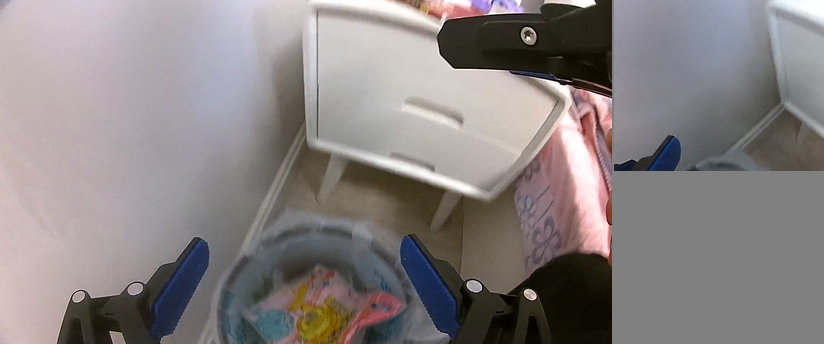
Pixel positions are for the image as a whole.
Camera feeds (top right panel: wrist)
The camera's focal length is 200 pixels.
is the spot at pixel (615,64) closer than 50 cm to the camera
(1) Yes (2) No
(1) Yes
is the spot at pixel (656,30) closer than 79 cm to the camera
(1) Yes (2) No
(1) Yes
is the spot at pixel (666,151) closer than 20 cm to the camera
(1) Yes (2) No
(1) Yes
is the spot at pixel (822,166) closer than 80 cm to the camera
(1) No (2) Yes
(2) Yes
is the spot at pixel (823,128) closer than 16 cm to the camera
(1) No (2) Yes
(1) No
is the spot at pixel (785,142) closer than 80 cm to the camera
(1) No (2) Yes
(2) Yes
